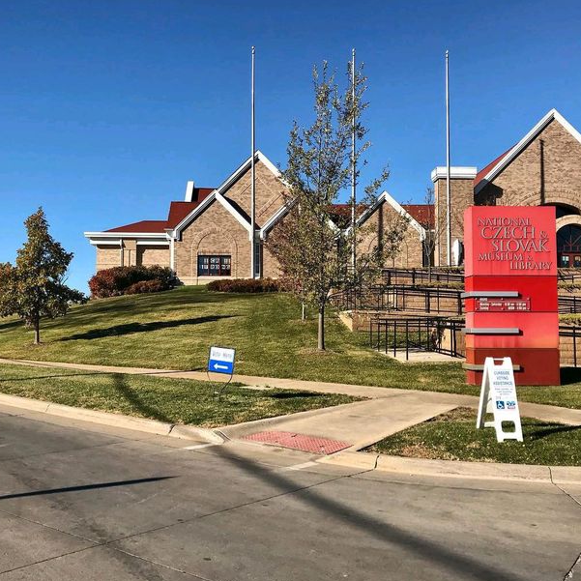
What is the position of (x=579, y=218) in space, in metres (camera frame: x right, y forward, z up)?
(20.91, 41.87, 5.18)

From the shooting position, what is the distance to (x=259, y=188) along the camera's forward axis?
47.7m

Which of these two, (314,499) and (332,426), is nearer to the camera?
(314,499)

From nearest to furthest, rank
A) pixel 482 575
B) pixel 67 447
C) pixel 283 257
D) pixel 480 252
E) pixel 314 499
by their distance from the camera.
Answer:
1. pixel 482 575
2. pixel 314 499
3. pixel 67 447
4. pixel 480 252
5. pixel 283 257

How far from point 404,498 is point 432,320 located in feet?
48.1

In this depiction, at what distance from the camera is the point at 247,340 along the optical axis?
21.8 meters

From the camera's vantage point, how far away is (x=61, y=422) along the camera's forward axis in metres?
10.7

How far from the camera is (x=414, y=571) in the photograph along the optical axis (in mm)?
4291

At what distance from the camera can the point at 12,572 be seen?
4.21 meters

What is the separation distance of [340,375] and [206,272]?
99.5ft

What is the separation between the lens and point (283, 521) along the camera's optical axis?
5.37 m

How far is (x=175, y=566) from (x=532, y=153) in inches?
1754

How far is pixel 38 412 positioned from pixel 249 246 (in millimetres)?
32815

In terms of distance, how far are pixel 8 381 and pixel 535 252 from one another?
13.7 metres

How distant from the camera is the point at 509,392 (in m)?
8.48

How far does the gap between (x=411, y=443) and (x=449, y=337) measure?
467 inches

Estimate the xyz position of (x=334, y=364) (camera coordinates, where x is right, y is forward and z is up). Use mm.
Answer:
(1288, 17156, -2203)

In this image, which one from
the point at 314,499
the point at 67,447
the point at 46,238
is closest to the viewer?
the point at 314,499

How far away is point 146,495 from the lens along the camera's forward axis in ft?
20.3

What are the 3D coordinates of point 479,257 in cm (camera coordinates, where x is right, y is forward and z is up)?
(447, 1365, 77)

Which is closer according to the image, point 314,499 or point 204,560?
point 204,560

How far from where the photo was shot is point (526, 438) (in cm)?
837

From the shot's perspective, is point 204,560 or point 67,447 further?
point 67,447
